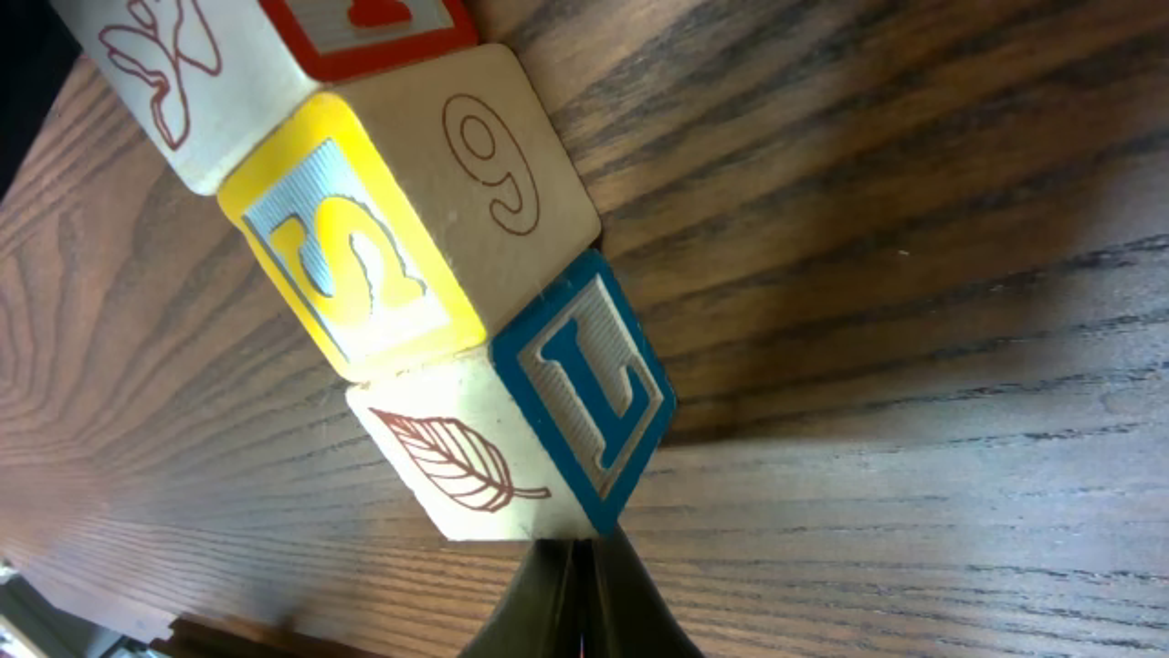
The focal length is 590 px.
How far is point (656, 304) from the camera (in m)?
0.089
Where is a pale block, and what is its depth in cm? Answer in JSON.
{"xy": [517, 428], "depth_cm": 7.0}
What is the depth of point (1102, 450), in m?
0.071
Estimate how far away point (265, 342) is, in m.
0.145
